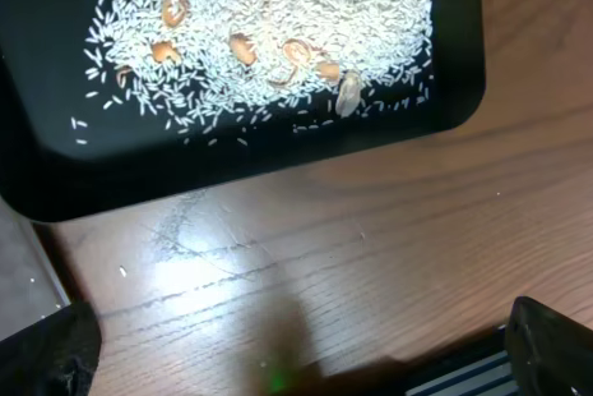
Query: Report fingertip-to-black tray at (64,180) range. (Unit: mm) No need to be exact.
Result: ~214 millimetres
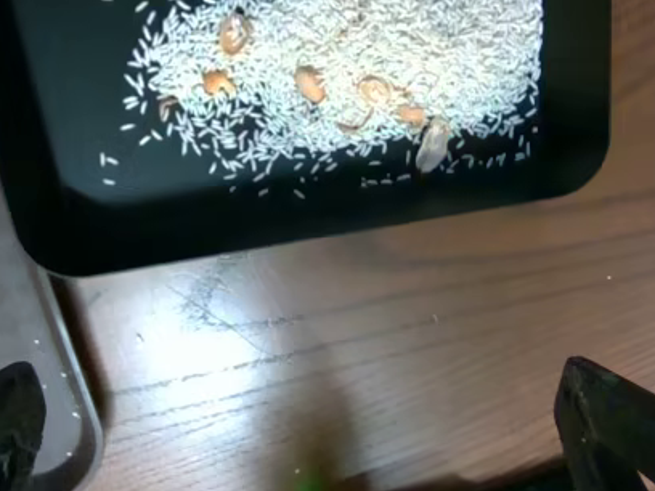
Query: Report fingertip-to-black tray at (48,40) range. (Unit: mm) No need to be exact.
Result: ~219 millimetres
